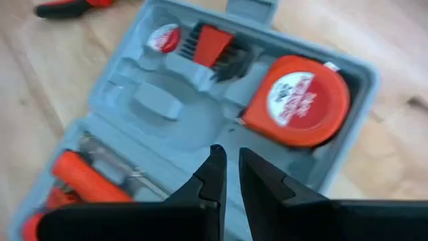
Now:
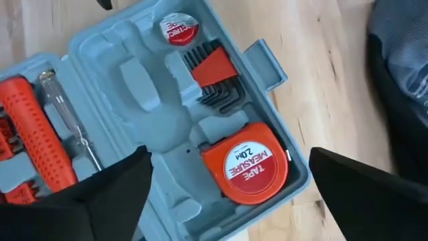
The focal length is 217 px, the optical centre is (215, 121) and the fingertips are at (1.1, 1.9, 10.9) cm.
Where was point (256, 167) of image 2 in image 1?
[306, 97]
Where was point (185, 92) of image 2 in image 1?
[196, 79]
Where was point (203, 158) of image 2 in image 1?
[247, 124]
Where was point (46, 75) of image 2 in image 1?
[84, 138]
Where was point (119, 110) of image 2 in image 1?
[152, 132]
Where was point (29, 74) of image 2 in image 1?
[71, 144]
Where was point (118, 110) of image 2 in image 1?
[151, 133]
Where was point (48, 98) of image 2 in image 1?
[92, 154]
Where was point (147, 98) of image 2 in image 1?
[168, 107]
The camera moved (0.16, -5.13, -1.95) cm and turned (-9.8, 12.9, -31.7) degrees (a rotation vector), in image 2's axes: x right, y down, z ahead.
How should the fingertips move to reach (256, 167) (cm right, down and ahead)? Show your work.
Match in image 1: (306, 97)
Lens distortion: small
Corrected for the turn = (306, 97) rotated by (9.8, -12.9, 31.7) degrees = (264, 100)
Shift in y = 100 − 167 = -67 px
Pixels from centre = 100 − 121 = -21 px
Depth = (focal length × move down − pixels from centre × move ahead) ÷ shift = (217 × (-5.13) − (-21) × (-1.95)) ÷ (-67) = (-1113.21 − 40.95) ÷ (-67) = -1154.16 ÷ (-67) = 17.2 cm
Right of the camera = (x − centre x) × depth ÷ focal length = (256 − 215) × 17.2 ÷ 217 = 3.2 cm
Down from the camera = (y − centre y) × depth ÷ focal length = (167 − 121) × 17.2 ÷ 217 = 3.6 cm
Offset = (right, down, depth) − fingertips = (3.2, 3.6, 17.2) − (1.1, 1.9, 10.9) = (2.1, 1.7, 6.3) cm
Between the fingers? no
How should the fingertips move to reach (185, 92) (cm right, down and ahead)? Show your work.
Match in image 1: (196, 79)
Lens distortion: small
Corrected for the turn = (196, 79) rotated by (9.8, -12.9, 31.7) degrees = (183, 20)
Shift in y = 20 − 92 = -72 px
Pixels from centre = 20 − 121 = -101 px
Depth = (focal length × move down − pixels from centre × move ahead) ÷ shift = (217 × (-5.13) − (-101) × (-1.95)) ÷ (-72) = (-1113.21 − 196.95) ÷ (-72) = -1310.16 ÷ (-72) = 18.2 cm
Right of the camera = (x − centre x) × depth ÷ focal length = (185 − 215) × 18.2 ÷ 217 = -2.5 cm
Down from the camera = (y − centre y) × depth ÷ focal length = (92 − 121) × 18.2 ÷ 217 = -2.4 cm
Offset = (right, down, depth) − fingertips = (-2.5, -2.4, 18.2) − (1.1, 1.9, 10.9) = (-3.6, -4.3, 7.3) cm
Between the fingers? no
